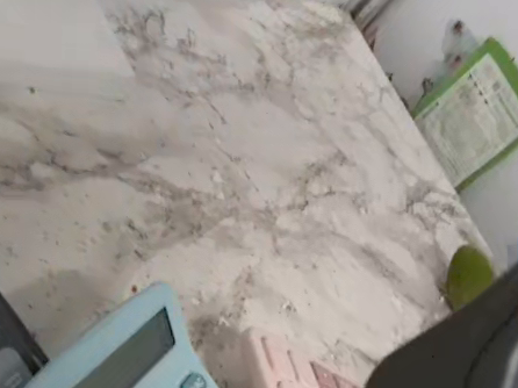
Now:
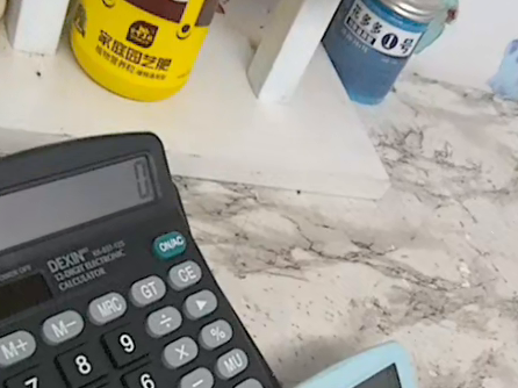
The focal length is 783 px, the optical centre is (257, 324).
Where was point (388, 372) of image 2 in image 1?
[158, 318]
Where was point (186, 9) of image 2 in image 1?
out of view
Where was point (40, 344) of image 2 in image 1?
out of view
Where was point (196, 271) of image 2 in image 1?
out of view
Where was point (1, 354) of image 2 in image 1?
out of view
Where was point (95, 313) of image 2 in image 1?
out of view
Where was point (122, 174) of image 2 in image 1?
out of view
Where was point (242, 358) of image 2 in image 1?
out of view
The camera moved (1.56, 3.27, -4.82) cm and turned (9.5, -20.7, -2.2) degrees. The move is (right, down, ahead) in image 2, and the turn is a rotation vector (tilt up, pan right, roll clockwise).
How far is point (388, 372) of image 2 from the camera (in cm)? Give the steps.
In image 1: (158, 318)
Lens distortion: small
With the camera's turn undone = (158, 318) rotated by (-9.5, 20.7, 2.2) degrees = (444, 453)
Parallax in y = 453 - 372 = 81 px
Pixels from centre = 453 - 324 = 129 px
Depth = (focal length * move down - pixels from centre * move ahead) / parallax = (783 * 3.27 - 129 * (-4.82)) / 81 = (2560.41 - (-621.78)) / 81 = 3182.19 / 81 = 39.3 cm
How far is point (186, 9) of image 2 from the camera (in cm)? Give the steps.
In image 1: out of view, so can't triangulate
Estimated depth ≈ 41.3 cm
